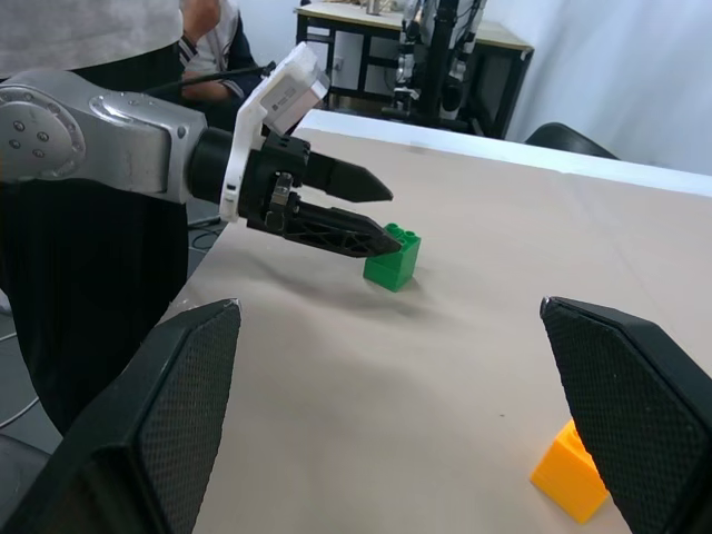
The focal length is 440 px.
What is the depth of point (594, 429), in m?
0.081
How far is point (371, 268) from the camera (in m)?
0.345
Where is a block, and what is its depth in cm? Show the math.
Position in the image: (389, 272)
Endpoints: (381, 284), (407, 232)
Apparent span = sqrt((407 - 381)^2 + (284 - 232)^2) = 58 px
Real span ≈ 4.6 cm
Depth = focal length * real span / apparent span = 440 * 4.6 / 58 = 34.9 cm
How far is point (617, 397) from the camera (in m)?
0.074
